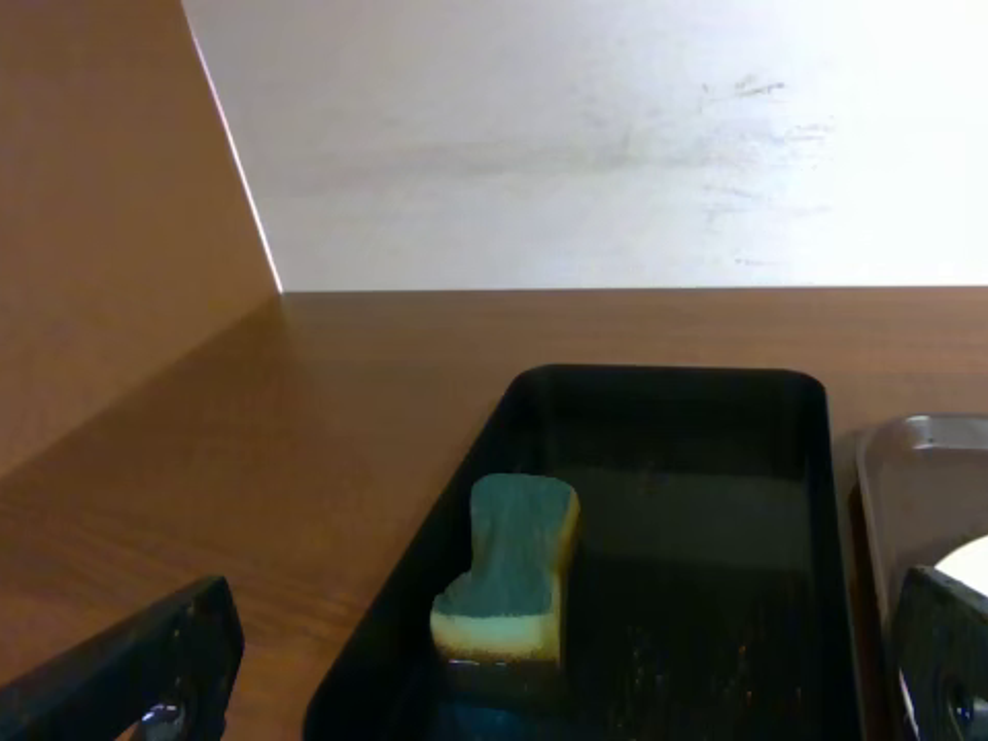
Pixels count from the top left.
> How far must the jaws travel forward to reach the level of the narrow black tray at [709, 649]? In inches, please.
Around 5.2 in
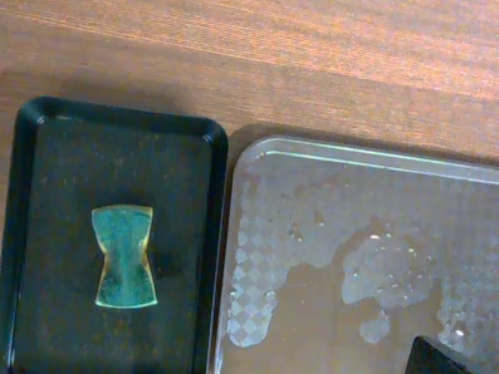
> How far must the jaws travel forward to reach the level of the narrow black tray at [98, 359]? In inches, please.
Around 8.7 in
